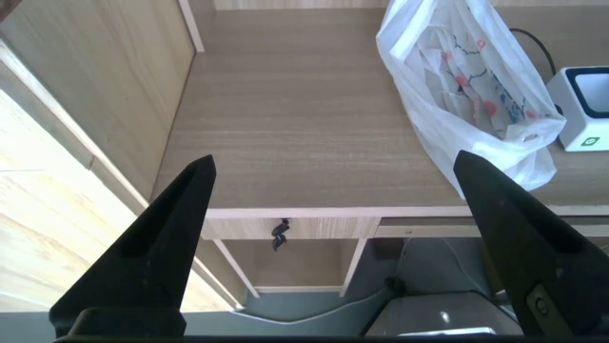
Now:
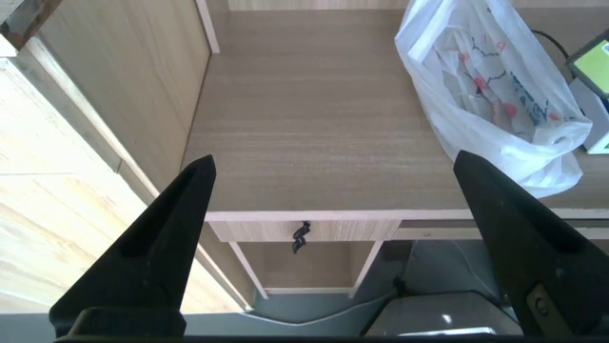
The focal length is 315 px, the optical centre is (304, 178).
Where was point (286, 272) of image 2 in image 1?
[277, 270]
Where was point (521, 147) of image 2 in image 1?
[492, 144]
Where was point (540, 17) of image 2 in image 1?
[525, 16]
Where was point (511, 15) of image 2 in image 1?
[489, 14]
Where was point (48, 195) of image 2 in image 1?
[22, 192]
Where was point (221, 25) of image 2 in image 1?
[205, 24]
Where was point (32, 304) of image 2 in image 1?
[24, 303]
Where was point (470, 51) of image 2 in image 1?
[452, 50]
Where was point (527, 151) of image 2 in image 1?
[498, 148]
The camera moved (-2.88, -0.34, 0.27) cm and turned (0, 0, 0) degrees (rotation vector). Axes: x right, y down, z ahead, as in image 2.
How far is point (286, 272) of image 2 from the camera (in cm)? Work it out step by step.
In image 1: (277, 270)
Lens distortion: small
With the camera's turn undone = (277, 270) rotated by (0, 0, 0) degrees = (277, 270)
Parallax in x = 277 - 286 = -9 px, too small to triangulate
Estimated depth ~ 94.4 cm
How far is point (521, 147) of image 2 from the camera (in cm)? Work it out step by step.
In image 1: (492, 144)
Lens distortion: small
With the camera's turn undone = (492, 144) rotated by (0, 0, 0) degrees = (492, 144)
Parallax in x = 492 - 521 = -29 px
Pixels from centre = 492 - 304 = 188 px
Depth = (focal length * move right - pixels from centre * move ahead) / parallax = (315 * (-2.88) - 188 * 0.27) / (-29) = (-907.2 - 50.76) / (-29) = -957.96 / (-29) = 33.0 cm
